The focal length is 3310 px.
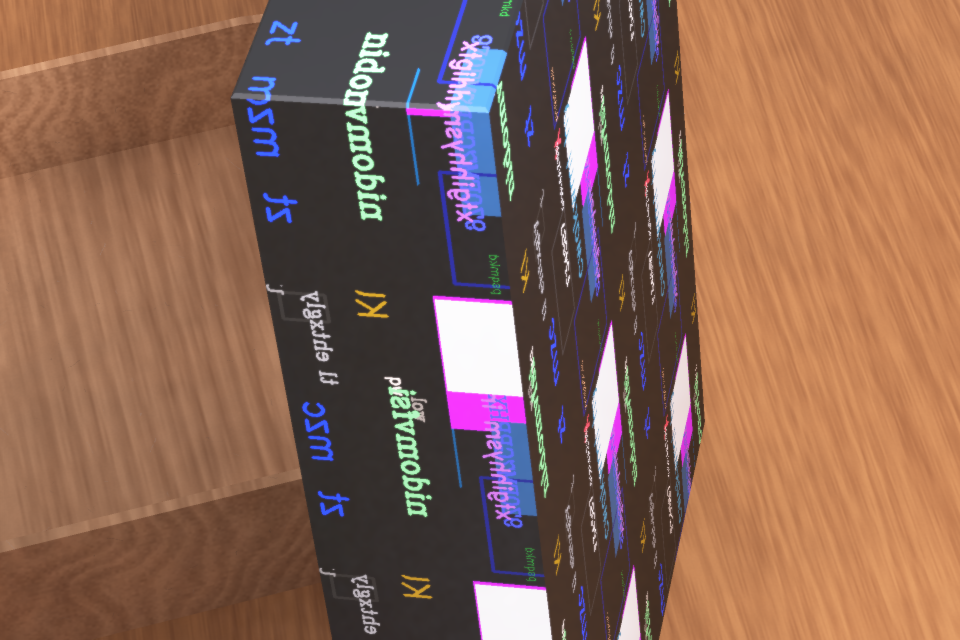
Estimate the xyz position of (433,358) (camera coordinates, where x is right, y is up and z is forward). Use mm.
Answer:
(-10, -8, 701)

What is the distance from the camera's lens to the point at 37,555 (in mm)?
914

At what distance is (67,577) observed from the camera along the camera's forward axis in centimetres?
92.2

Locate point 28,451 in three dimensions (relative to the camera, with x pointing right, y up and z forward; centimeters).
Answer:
(-13.5, -3.9, 99.4)

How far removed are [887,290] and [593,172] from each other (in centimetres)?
26.6

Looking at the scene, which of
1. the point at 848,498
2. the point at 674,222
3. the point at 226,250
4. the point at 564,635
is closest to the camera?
the point at 564,635

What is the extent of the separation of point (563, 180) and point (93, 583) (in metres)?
0.254

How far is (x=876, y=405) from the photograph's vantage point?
979 mm

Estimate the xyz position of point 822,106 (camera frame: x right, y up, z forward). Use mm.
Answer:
(112, 70, 1081)

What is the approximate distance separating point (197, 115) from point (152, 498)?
0.548 ft

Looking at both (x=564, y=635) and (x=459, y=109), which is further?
(x=564, y=635)

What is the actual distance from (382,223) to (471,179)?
2.4 centimetres

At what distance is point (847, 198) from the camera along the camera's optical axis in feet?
3.436

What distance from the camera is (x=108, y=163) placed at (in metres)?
1.089

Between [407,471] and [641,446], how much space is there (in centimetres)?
15.0

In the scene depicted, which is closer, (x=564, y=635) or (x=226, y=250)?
(x=564, y=635)

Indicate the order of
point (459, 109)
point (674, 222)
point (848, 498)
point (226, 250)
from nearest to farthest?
1. point (459, 109)
2. point (674, 222)
3. point (848, 498)
4. point (226, 250)

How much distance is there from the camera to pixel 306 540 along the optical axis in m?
0.936

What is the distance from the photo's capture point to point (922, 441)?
96.7cm

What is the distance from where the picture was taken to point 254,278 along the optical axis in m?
1.041

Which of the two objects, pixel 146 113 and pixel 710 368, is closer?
pixel 710 368

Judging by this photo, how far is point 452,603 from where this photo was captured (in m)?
0.756

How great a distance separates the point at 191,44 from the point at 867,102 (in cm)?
22.1
